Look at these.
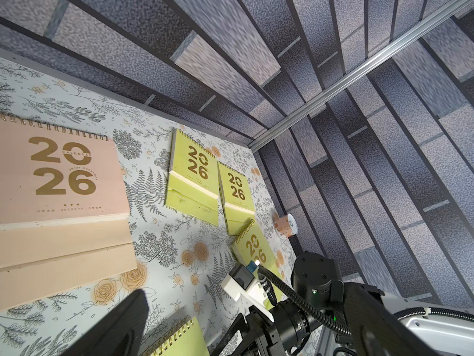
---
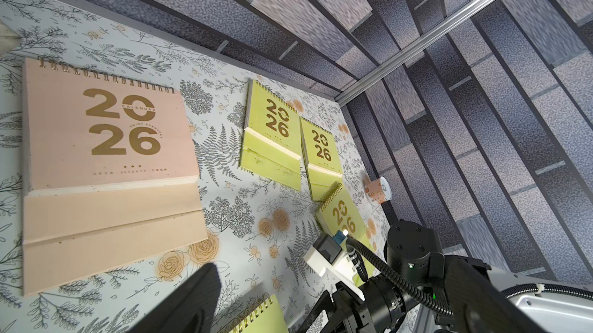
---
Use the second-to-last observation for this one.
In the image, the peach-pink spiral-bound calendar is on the left.
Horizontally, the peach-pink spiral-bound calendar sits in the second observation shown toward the left.
